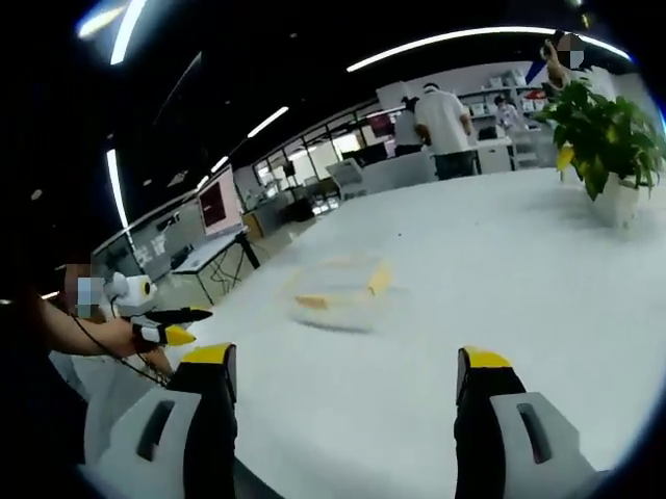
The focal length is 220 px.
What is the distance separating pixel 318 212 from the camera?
16.203ft

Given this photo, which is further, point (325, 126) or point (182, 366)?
point (325, 126)

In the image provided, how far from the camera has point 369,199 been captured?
1.137 m

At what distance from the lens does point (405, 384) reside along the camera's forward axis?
0.210 meters

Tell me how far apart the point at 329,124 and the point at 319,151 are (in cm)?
77.3

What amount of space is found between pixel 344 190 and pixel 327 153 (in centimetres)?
325.6

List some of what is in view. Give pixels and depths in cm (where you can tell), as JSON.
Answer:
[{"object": "plant", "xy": [604, 135]}, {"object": "container", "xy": [338, 286], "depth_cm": 45.6}]

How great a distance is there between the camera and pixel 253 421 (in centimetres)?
21.4

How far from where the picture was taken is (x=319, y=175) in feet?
17.769

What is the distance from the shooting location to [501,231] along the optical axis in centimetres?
39.6

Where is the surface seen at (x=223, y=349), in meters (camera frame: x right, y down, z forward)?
(-0.058, 0.047, 0.090)

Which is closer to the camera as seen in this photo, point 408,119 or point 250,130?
point 408,119

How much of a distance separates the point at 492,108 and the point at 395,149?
343.7 cm

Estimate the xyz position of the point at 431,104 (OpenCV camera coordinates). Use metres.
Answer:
(0.998, -1.654, 1.891)

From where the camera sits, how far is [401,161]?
137.5 cm

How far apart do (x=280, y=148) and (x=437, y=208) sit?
5.716 metres

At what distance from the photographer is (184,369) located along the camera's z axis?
67 millimetres
